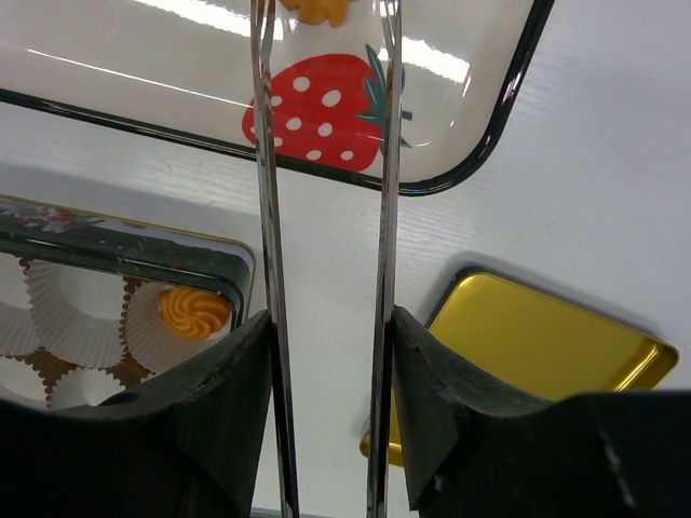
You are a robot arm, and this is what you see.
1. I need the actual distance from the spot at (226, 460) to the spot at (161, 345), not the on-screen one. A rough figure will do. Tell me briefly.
Roughly 20 centimeters.
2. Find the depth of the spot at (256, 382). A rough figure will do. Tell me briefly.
Close to 12 centimeters.
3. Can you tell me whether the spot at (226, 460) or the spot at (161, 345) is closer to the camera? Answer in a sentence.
I'd say the spot at (226, 460).
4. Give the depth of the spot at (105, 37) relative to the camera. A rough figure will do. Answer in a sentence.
I'd say 20 centimeters.
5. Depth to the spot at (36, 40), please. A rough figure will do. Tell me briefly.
Close to 20 centimeters.
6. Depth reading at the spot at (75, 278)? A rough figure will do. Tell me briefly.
25 centimeters from the camera.
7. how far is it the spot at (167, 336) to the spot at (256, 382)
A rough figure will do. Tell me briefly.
roughly 18 centimeters
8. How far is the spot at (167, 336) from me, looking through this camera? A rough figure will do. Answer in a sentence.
It's about 27 centimeters away.
